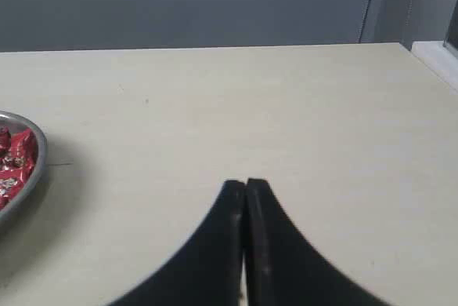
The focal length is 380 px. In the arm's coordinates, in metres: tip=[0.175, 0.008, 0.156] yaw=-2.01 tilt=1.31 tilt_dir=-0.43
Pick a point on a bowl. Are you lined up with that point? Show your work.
Bowl: pixel (16, 123)
Going straight down, the gripper lands: below the image
Error right in the image ≈ -0.244 m
Error up in the image ≈ 0.246 m
Image right, in the arm's axes = (cos(yaw), sin(yaw)) = (cos(-2.01), sin(-2.01)) = (-0.425, -0.905)
Image up, in the arm's axes = (-sin(yaw), cos(yaw)) = (0.905, -0.425)
Move = error right · image right + error up · image up = -0.244 · (-0.425, -0.905) + 0.246 · (0.905, -0.425) = (0.326, 0.116) m
New position = tip + move = (0.175, 0.008) + (0.326, 0.116) = (0.501, 0.124) m
Length of the move = √(0.326² + 0.116²) = 0.346 m
Lined up (within 0.02 m)? 0.346 ≥ 0.02, so no
